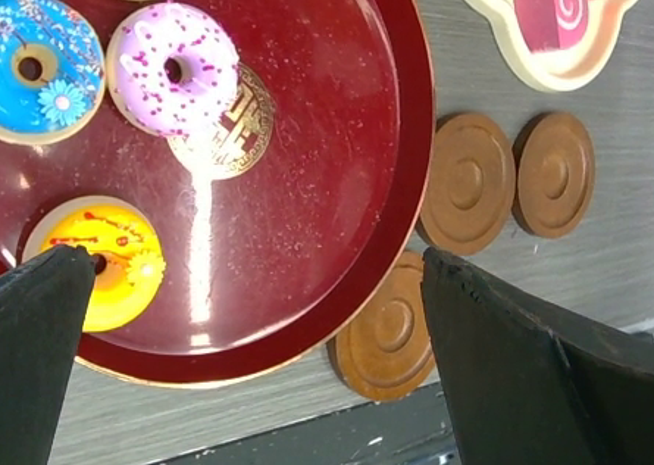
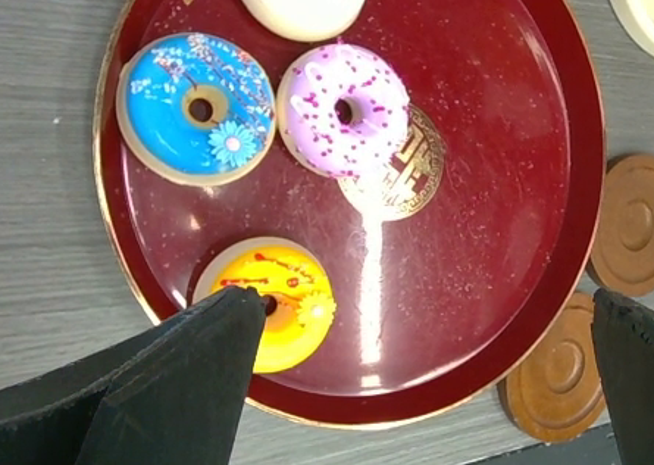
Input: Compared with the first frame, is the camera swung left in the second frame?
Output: yes
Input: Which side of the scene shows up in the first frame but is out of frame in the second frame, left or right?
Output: right
